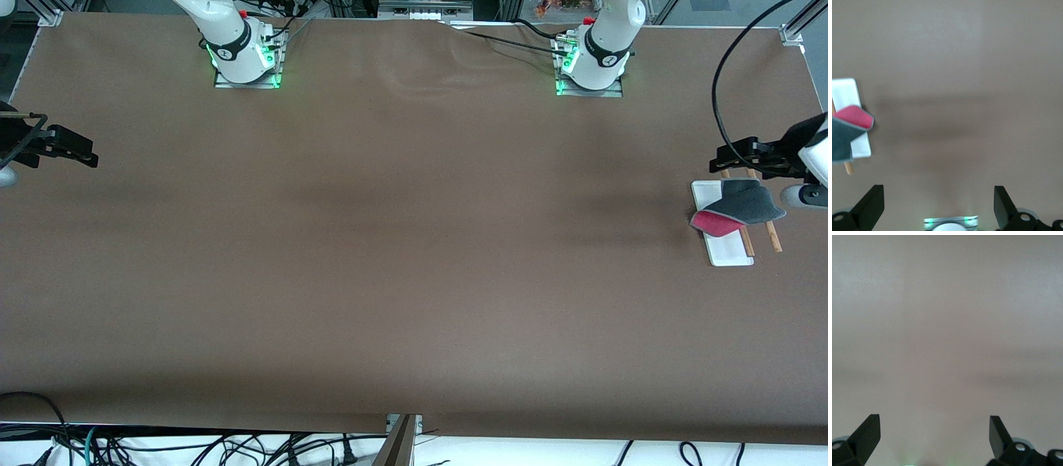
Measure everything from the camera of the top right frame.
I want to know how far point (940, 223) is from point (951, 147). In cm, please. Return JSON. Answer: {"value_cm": 31.4}
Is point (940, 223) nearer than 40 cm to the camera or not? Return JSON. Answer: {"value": false}
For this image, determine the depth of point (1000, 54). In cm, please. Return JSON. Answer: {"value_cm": 52.2}
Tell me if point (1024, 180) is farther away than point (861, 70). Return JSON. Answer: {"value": true}
